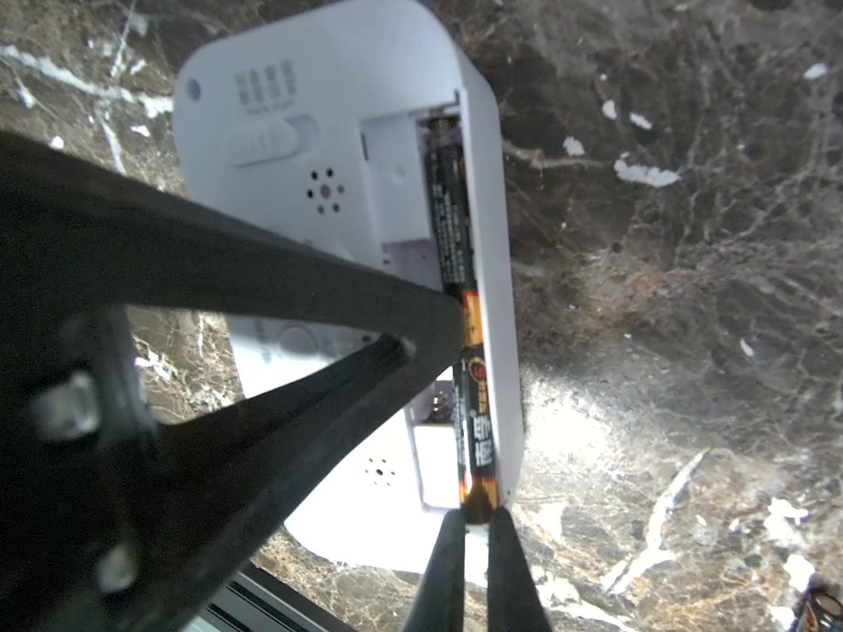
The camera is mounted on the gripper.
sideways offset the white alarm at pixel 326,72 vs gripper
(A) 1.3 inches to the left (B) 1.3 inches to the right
(A)
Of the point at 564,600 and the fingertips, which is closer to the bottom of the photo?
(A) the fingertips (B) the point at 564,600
(B)
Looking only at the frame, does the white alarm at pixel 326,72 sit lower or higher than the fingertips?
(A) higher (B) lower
(A)
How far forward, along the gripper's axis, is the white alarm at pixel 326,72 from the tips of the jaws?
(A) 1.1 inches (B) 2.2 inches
(A)
